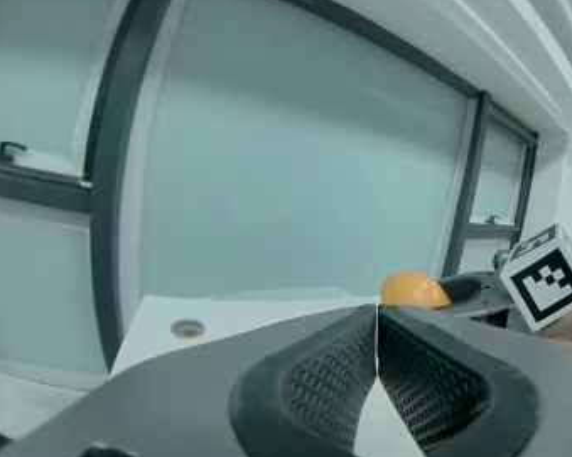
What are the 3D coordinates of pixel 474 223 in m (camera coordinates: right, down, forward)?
(1.254, 0.010, 1.407)

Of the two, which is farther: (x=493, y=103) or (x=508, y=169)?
(x=508, y=169)

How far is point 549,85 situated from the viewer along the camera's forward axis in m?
0.895

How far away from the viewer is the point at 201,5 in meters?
0.756

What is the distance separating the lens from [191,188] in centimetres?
96.1

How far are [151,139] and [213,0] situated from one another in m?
0.552

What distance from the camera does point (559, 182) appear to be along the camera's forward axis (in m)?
1.228

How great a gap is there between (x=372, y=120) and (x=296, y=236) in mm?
636

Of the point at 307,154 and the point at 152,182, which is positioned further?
the point at 307,154

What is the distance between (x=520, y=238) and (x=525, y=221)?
16.0 centimetres

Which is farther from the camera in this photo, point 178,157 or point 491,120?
point 491,120

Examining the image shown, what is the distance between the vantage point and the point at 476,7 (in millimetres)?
637

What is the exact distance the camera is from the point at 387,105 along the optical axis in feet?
3.443

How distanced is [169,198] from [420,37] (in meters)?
1.249

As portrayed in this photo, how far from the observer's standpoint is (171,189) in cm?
94.5

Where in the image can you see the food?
(414, 292)

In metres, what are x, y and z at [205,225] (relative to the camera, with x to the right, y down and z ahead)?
(-0.308, -0.009, 1.015)

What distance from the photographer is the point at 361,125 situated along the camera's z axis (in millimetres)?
1051
